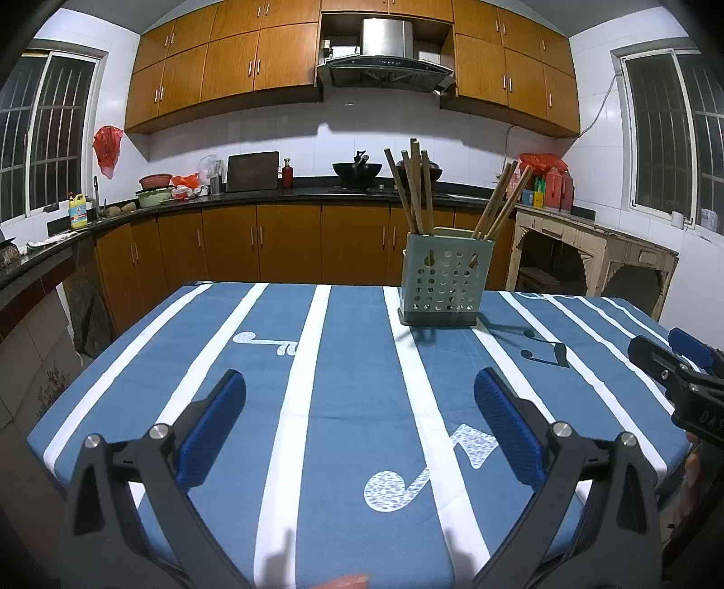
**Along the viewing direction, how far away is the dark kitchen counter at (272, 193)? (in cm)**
158.4 centimetres or so.

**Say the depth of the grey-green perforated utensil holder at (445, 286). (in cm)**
It's roughly 40.1 centimetres from the lens.

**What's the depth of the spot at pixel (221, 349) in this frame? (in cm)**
Roughly 33.8 centimetres from the viewpoint.

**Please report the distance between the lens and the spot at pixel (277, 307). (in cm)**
Around 46.3 centimetres.

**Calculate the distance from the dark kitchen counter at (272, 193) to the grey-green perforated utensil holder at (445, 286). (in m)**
It comes to 1.499 metres.

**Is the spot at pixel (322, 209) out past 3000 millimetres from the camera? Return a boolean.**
False

